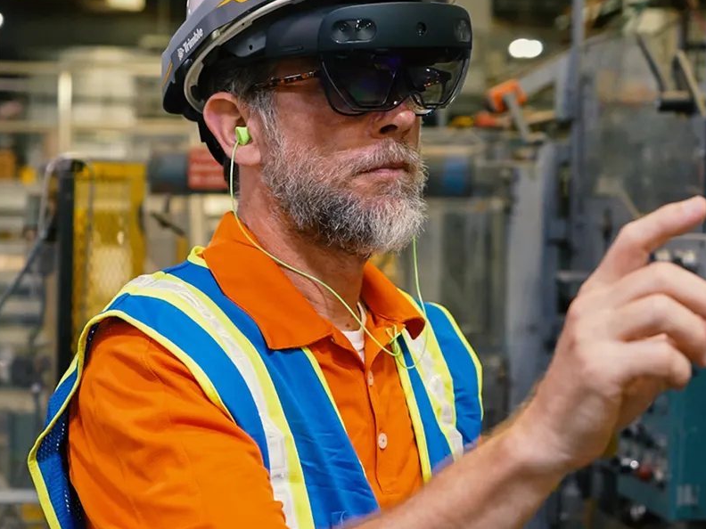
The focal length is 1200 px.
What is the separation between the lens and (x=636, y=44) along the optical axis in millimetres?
4538

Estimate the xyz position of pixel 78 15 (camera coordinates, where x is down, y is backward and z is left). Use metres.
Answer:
(-3.96, -19.00, 4.35)

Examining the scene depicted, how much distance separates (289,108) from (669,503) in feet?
8.99

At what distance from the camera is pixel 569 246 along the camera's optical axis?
538 centimetres

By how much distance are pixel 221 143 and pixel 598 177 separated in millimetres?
3652

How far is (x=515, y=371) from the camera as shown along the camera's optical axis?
537 cm

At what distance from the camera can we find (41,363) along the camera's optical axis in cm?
392

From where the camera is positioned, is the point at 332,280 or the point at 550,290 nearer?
the point at 332,280

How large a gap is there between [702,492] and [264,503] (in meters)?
2.91

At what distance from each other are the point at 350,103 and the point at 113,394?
46cm

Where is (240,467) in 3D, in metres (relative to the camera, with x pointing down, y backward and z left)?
(0.20, -1.22, 0.11)

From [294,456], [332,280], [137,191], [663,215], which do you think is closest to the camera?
[663,215]

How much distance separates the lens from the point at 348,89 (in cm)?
146

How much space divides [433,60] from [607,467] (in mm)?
3380

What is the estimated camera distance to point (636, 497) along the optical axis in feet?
13.8

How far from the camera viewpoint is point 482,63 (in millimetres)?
11099

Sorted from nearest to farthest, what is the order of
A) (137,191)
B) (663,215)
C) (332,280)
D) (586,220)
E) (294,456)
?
(663,215) < (294,456) < (332,280) < (137,191) < (586,220)

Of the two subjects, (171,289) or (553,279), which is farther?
(553,279)

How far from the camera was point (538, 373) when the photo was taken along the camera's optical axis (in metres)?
5.28

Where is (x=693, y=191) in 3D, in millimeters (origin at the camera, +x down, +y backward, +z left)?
(-259, -4192, -1197)

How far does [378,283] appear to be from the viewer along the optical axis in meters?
1.69

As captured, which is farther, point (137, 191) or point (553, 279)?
point (553, 279)

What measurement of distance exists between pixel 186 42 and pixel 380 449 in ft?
1.97
